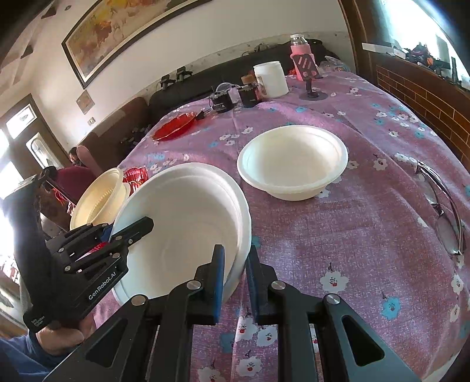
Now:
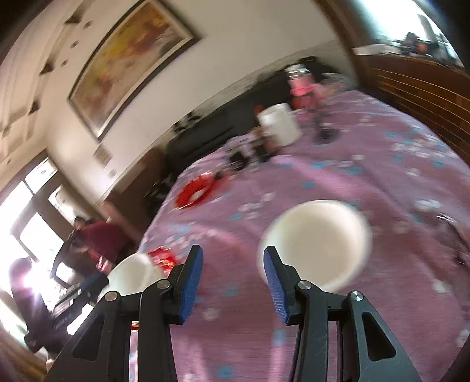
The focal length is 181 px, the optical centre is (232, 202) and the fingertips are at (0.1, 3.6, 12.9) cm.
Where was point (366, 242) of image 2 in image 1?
[343, 161]
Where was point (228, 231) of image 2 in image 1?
[203, 156]
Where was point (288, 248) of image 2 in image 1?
[263, 161]
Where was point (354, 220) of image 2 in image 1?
[333, 143]
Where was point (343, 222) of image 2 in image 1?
[321, 144]
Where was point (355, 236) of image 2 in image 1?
[332, 156]
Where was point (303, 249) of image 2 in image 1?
[277, 166]
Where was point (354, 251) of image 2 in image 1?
[330, 168]
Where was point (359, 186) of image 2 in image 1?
[339, 127]
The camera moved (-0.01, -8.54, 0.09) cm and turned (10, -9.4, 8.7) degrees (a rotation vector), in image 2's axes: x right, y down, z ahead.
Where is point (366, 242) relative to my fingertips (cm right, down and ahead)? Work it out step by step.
Match in image 1: (343, 161)
Lens distortion: too large to triangulate
Depth by eye ≈ 15.0 cm
Right of the camera ≈ 14.3 cm
Down from the camera ≈ 4.2 cm
Offset = (right, down, depth) - fingertips = (14.3, 4.2, 15.0) - (0.1, 3.6, 12.9) = (14.2, 0.6, 2.1) cm
Between the fingers? no
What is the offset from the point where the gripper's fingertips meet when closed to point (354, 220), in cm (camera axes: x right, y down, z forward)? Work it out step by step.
Match in image 1: (333, 143)
Lens distortion: too large to triangulate
Depth by eye ≈ 17.9 cm
Right of the camera ≈ 14.6 cm
Down from the camera ≈ 2.1 cm
Offset = (right, down, depth) - fingertips = (14.6, 2.1, 17.9) - (0.1, 3.6, 12.9) = (14.5, -1.5, 5.0) cm
Between the fingers? no
